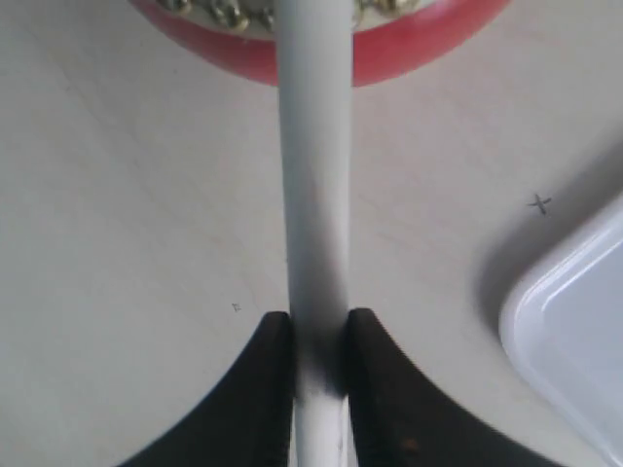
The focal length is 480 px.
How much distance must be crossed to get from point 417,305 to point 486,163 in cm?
6.6

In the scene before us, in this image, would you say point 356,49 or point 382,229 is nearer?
point 356,49

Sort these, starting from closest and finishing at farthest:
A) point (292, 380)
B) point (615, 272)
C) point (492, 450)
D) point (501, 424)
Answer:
point (492, 450), point (292, 380), point (615, 272), point (501, 424)

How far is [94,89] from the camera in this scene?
0.703 ft

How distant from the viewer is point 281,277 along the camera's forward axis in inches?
8.48

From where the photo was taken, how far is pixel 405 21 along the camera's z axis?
0.11 metres

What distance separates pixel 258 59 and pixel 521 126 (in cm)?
11.6

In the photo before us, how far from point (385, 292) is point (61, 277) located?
154mm

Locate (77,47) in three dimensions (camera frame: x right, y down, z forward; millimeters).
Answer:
(-102, -73, 212)

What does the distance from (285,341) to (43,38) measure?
19.1cm

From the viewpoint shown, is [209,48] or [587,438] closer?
[209,48]

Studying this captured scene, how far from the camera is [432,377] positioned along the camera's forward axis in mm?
212

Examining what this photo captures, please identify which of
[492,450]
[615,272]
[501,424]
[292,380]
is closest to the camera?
[492,450]

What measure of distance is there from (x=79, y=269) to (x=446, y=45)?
192 mm

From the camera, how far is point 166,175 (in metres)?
0.22

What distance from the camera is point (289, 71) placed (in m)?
0.09

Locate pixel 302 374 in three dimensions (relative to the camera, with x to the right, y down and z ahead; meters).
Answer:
(-0.002, 0.036, 0.109)

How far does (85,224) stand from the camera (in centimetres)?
22.6

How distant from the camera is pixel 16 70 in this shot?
0.22 meters

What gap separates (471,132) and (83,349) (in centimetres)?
20.7

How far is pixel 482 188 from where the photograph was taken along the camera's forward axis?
19.5 centimetres

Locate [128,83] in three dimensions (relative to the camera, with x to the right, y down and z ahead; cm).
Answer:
(-8.0, -5.7, 21.1)

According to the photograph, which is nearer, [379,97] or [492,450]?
[492,450]
